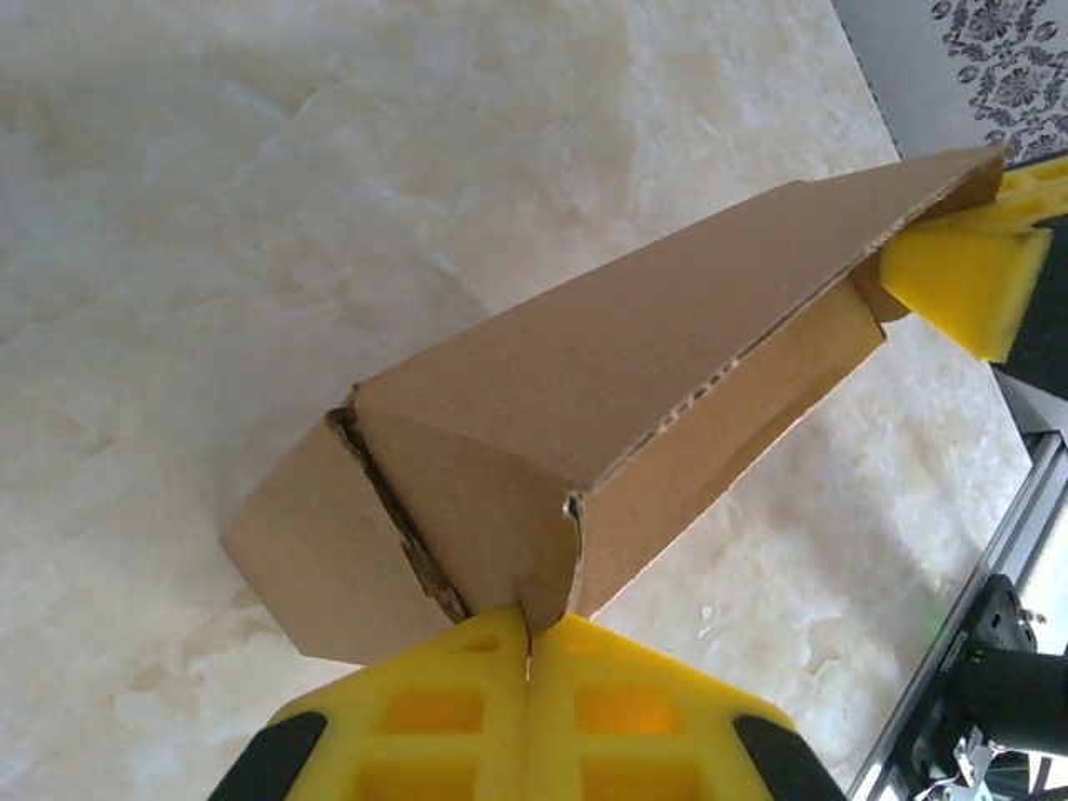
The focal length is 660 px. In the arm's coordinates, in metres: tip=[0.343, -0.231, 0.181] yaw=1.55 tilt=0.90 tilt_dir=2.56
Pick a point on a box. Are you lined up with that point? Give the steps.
Box: pixel (521, 466)
Where the gripper would land, going straight down: (339, 619)
Offset right in the image ≈ -0.014 m, ignoring height (the point only appears right of the landing spot because of the viewpoint)
Offset up in the image ≈ 0.022 m
Image right, in the arm's axes = (cos(yaw), sin(yaw)) = (cos(1.55), sin(1.55)) = (0.021, 1.000)
Image up, in the arm's axes = (-sin(yaw), cos(yaw)) = (-1.000, 0.021)
Move = offset right × image right + offset up × image up = -0.014 × (0.021, 1.000) + 0.022 × (-1.000, 0.021) = (-0.022, -0.014) m
New position = tip + move = (0.343, -0.231) + (-0.022, -0.014) = (0.321, -0.245) m
Length of the move = √((-0.022)² + (-0.014)²) = 0.026 m
Lined up (within 0.02 m)? 0.026 ≥ 0.02, so no
